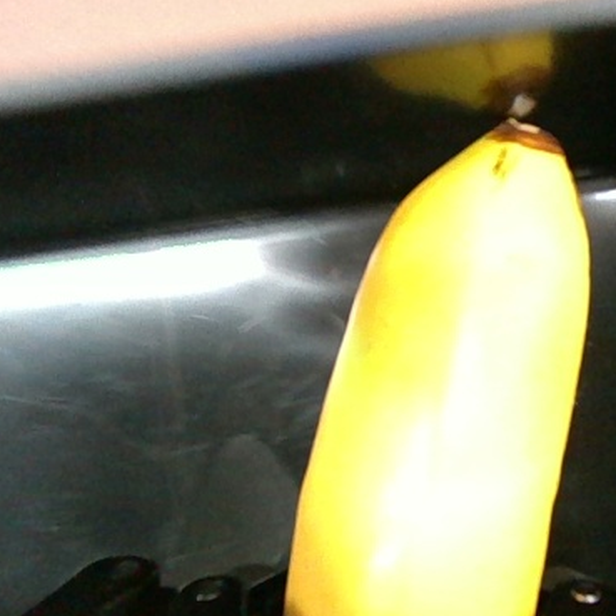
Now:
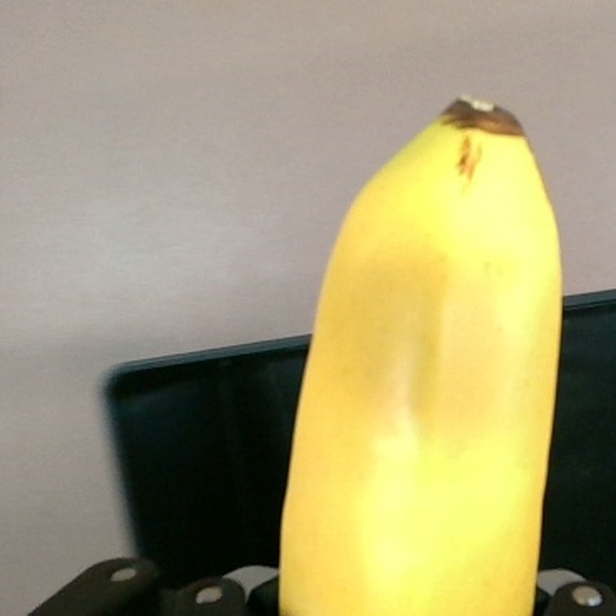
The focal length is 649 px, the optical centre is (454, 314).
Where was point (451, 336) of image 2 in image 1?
moved
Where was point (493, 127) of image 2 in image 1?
moved
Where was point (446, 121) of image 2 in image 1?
moved
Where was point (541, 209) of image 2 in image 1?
moved
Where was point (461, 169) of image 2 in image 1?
moved
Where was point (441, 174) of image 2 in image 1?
moved
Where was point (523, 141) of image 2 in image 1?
moved
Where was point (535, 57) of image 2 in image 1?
out of view
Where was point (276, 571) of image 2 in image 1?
on the gripper
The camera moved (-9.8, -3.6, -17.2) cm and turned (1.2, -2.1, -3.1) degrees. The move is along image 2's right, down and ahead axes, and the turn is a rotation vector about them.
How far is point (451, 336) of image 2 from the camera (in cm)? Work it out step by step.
In image 1: it moved, so can't triangulate
Depth ≈ 9.9 cm
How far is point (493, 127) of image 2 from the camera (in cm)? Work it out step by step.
In image 1: it moved, so can't triangulate
Depth ≈ 11.2 cm
